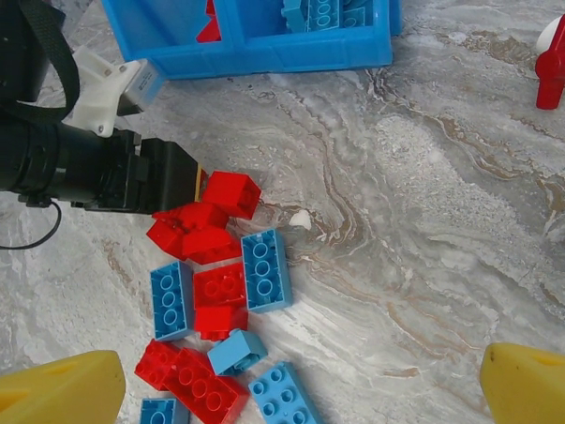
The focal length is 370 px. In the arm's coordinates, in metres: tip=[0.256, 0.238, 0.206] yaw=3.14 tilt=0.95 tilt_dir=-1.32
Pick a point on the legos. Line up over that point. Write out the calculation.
Legos: pixel (222, 300)
Spot straight below the gripper: (393, 390)
Offset right in the image ≈ -0.126 m
Offset up in the image ≈ 0.072 m
Image right, in the arm's axes = (cos(yaw), sin(yaw)) = (cos(3.14), sin(3.14)) = (-1.000, 0.002)
Image up, in the arm's axes = (-sin(yaw), cos(yaw)) = (-0.002, -1.000)
Move = offset right * image right + offset up * image up = -0.126 * (-1.000, 0.002) + 0.072 * (-0.002, -1.000) = (0.126, -0.072) m
Target = tip + move = (0.256, 0.238) + (0.126, -0.072) = (0.382, 0.166) m
Distance to move = sqrt(0.126^2 + (-0.072)^2) = 0.145 m
Lined up before the move (within 0.02 m)? 0.145 >= 0.02, so no
